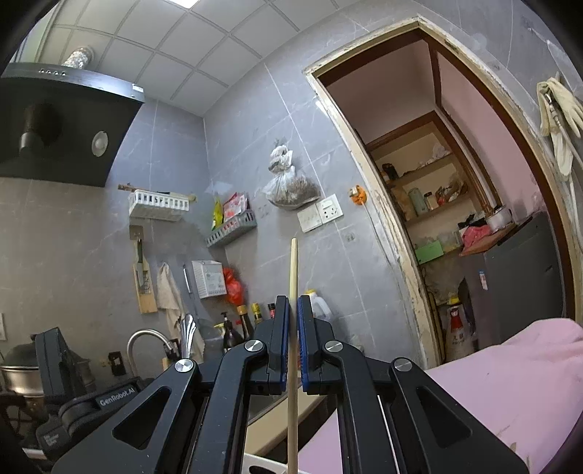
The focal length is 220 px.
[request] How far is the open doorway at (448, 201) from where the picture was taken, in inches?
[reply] 61.6 inches
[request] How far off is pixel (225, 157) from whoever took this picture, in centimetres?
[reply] 115.0 centimetres
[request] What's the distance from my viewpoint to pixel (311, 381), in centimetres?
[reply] 6.7 centimetres
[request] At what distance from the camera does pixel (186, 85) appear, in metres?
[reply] 1.038 metres
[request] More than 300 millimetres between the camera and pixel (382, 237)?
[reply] Yep
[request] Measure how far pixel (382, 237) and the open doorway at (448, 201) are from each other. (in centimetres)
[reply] 142.4 centimetres
